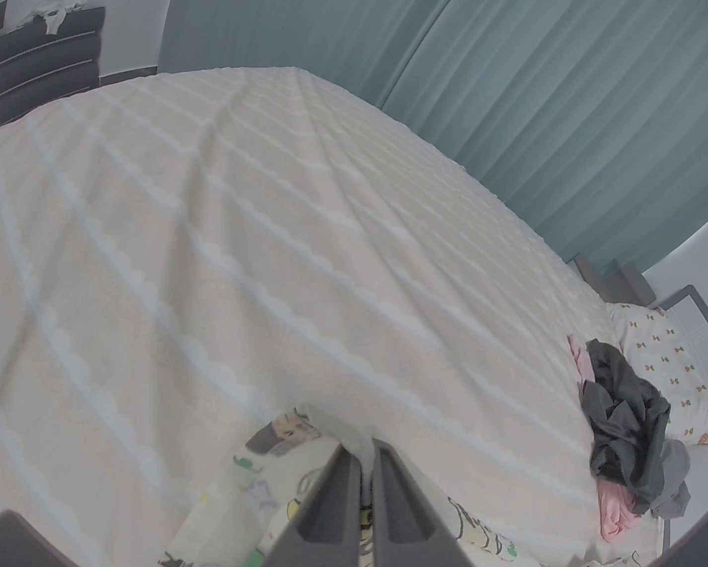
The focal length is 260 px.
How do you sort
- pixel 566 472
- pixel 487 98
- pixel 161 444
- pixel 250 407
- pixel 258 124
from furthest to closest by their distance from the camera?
pixel 487 98 → pixel 258 124 → pixel 566 472 → pixel 250 407 → pixel 161 444

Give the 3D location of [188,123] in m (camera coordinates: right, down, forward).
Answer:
(-0.254, -0.250, 0.327)

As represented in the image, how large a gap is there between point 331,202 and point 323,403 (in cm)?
25.3

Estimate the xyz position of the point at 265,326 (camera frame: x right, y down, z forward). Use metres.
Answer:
(-0.072, 0.034, 0.200)

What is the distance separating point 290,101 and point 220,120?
25.3cm

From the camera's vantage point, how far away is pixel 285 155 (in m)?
0.374

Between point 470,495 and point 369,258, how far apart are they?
270mm

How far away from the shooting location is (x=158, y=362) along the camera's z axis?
0.142 metres

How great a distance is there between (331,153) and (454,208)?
30.1cm

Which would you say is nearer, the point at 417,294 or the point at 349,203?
the point at 417,294

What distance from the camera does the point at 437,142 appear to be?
1.109m

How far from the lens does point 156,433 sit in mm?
116

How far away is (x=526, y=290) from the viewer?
49.0cm

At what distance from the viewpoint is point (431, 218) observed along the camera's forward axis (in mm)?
462

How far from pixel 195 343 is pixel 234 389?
44 mm

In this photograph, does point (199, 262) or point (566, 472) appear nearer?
point (199, 262)

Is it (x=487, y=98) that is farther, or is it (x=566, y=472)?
(x=487, y=98)

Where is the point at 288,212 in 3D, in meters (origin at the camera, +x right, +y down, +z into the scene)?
(-0.077, -0.084, 0.297)

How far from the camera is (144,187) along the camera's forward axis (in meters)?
0.224

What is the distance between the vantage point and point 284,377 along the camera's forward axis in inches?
7.14

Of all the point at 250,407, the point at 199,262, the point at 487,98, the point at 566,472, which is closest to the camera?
the point at 250,407

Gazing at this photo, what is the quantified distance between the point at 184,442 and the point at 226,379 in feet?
0.166

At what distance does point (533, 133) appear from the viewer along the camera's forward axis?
0.906 meters
